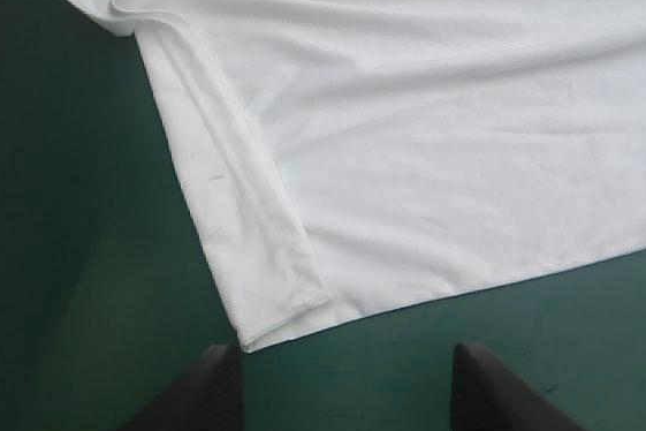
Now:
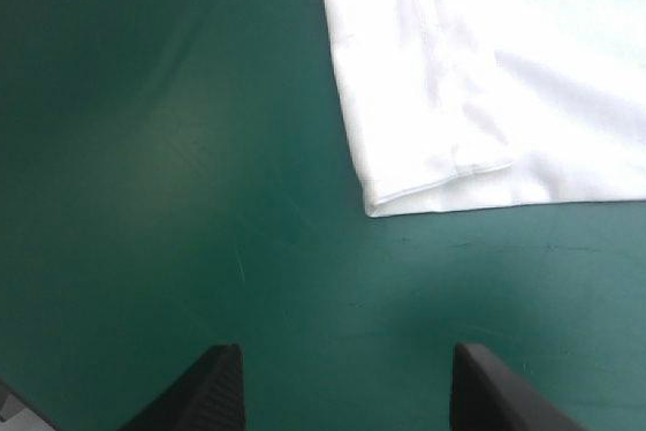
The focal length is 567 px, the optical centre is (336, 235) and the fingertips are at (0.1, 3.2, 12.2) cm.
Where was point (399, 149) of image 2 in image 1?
[256, 303]
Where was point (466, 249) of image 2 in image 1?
[316, 360]
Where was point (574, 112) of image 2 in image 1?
[361, 257]
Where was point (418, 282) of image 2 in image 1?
[288, 392]
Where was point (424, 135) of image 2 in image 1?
[270, 290]
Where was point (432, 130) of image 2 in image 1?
[275, 286]
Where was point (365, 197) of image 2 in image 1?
[239, 340]
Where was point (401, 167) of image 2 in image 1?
[259, 315]
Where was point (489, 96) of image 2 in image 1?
[307, 257]
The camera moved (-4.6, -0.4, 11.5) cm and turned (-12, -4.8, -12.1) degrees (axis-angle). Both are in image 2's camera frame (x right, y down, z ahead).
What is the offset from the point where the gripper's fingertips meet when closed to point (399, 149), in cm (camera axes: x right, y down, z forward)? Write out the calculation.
Match in image 1: (256, 303)
Lens distortion: small
Corrected for the turn = (256, 303) rotated by (12, 4.8, 12.1) degrees = (304, 171)
Disparity in x = 304 - 399 = -95 px
Pixels from centre = 304 - 336 = -32 px
Depth = (focal length * move right - pixels from centre * move ahead) / disparity = (567 * (-4.6) - (-32) * 11.5) / (-95) = (-2608.2 - (-368)) / (-95) = -2240.2 / (-95) = 23.6 cm
Right of the camera = (x - centre x) * depth / focal length = (399 - 336) * 23.6 / 567 = 2.6 cm
Down from the camera = (y - centre y) * depth / focal length = (149 - 235) * 23.6 / 567 = -3.6 cm
Offset = (right, down, depth) - fingertips = (2.6, -3.6, 23.6) - (0.1, 3.2, 12.2) = (2.5, -6.8, 11.4) cm
Between the fingers? no
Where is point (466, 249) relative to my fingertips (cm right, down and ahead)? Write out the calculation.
Match in image 1: (316, 360)
Lens distortion: small
Corrected for the turn = (316, 360) rotated by (12, 4.8, 12.1) degrees = (350, 238)
Disparity in x = 350 - 466 = -116 px
Pixels from centre = 350 - 336 = 14 px
Depth = (focal length * move right - pixels from centre * move ahead) / disparity = (567 * (-4.6) - 14 * 11.5) / (-116) = (-2608.2 - 161) / (-116) = -2769.2 / (-116) = 23.9 cm
Right of the camera = (x - centre x) * depth / focal length = (466 - 336) * 23.9 / 567 = 5.5 cm
Down from the camera = (y - centre y) * depth / focal length = (249 - 235) * 23.9 / 567 = 0.6 cm
Offset = (right, down, depth) - fingertips = (5.5, 0.6, 23.9) - (0.1, 3.2, 12.2) = (5.4, -2.6, 11.7) cm
Between the fingers? no
